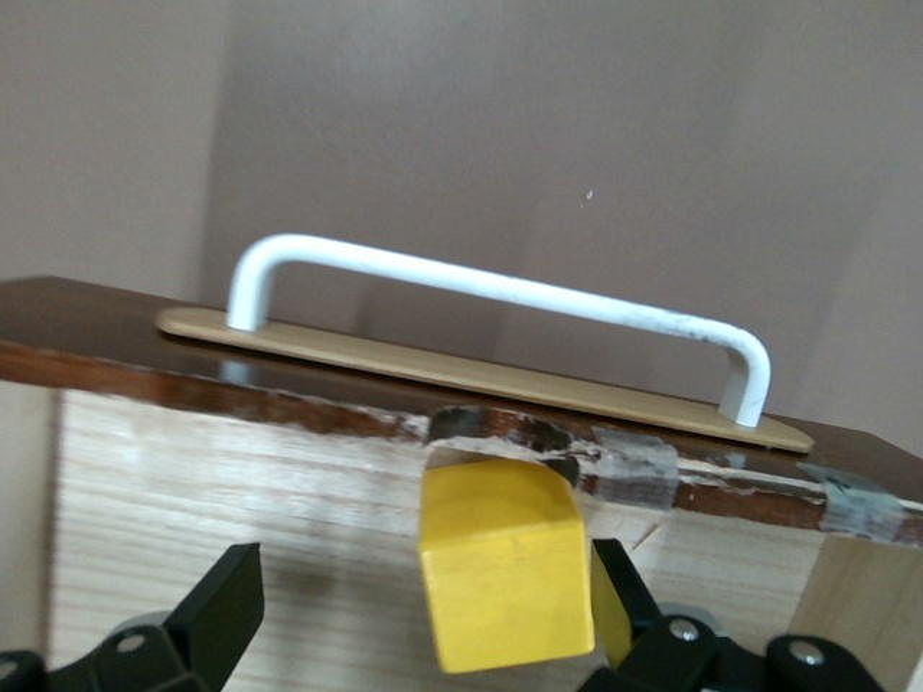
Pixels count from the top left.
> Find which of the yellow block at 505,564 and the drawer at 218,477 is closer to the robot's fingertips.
The yellow block.
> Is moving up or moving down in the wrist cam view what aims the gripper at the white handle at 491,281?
Up.
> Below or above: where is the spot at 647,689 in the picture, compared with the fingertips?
Below.
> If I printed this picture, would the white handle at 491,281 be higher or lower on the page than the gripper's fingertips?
Higher.
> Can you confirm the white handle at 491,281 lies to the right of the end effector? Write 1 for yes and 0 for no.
1
